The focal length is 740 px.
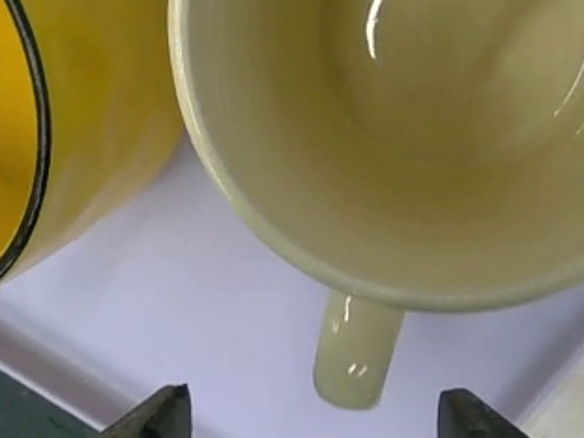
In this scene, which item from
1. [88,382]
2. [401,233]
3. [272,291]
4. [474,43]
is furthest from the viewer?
[88,382]

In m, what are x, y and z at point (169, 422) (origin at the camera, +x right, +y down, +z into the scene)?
(-0.021, 0.035, 0.124)

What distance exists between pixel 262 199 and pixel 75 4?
0.178ft

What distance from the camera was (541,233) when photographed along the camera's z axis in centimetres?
12.0

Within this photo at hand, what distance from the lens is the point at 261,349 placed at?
22.7 centimetres

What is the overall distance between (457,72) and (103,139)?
83 mm

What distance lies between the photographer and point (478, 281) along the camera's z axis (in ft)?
0.38

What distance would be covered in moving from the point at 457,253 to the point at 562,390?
113 millimetres

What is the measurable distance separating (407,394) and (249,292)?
0.188ft

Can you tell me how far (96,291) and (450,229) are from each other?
5.42 inches

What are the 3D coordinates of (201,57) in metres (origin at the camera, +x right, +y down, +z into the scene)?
(-0.014, -0.024, 0.115)

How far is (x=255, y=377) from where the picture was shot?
9.07 inches

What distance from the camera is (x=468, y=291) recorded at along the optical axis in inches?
4.47

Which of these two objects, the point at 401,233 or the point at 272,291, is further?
the point at 272,291

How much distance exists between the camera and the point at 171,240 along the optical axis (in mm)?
224

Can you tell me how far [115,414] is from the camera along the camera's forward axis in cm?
24.0

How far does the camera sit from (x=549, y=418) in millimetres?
215

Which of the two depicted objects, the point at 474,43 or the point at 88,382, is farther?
the point at 88,382

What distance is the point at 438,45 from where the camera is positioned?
0.17 m

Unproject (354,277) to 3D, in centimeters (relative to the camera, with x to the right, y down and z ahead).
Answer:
(1.0, 0.9, 11.6)

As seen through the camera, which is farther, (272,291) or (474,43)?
(272,291)

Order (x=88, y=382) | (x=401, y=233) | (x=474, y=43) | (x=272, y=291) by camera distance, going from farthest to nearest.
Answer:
(x=88, y=382) → (x=272, y=291) → (x=474, y=43) → (x=401, y=233)
